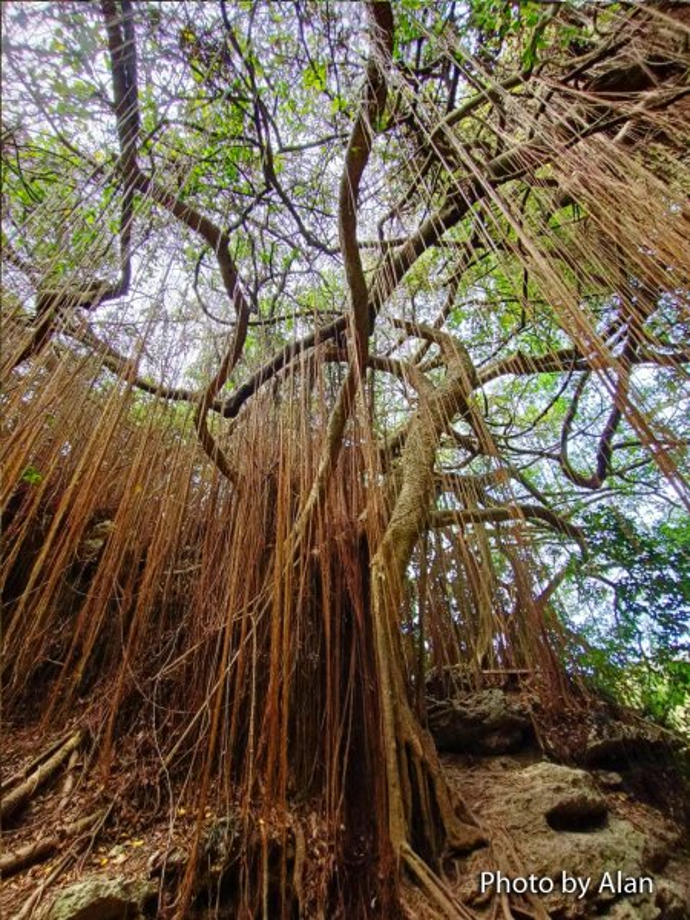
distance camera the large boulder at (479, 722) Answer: ~4.21 meters
